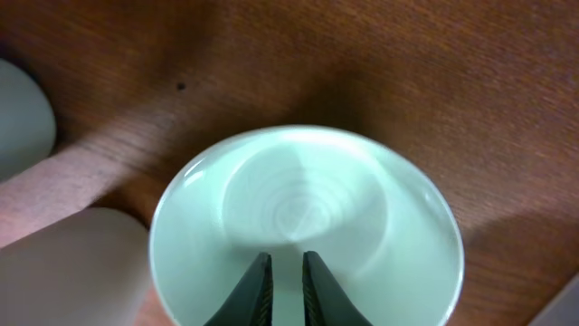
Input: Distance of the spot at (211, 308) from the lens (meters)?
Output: Approximately 0.140 meters
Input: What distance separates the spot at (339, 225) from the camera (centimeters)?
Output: Approximately 15.7 centimeters
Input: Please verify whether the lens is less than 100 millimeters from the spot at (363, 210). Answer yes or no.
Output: No
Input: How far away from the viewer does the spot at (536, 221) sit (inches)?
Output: Approximately 5.9 inches
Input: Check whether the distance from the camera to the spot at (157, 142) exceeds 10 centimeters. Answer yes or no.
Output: Yes
